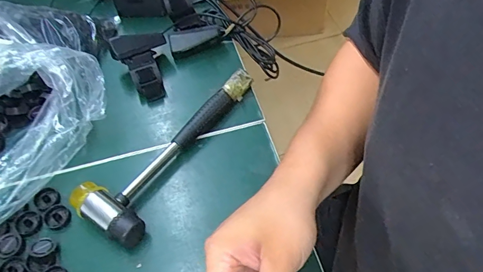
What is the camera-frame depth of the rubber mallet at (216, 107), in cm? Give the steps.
Opposite edges: (241, 68), (116, 242)
Actual size across the view ≈ 24.0 cm
Apparent size = √((241 − 116)² + (242 − 68)²) = 214 px
Focal length ≈ 380 px
Depth = focal length × actual size / apparent size = 380 × 24.0 / 214 = 42.6 cm
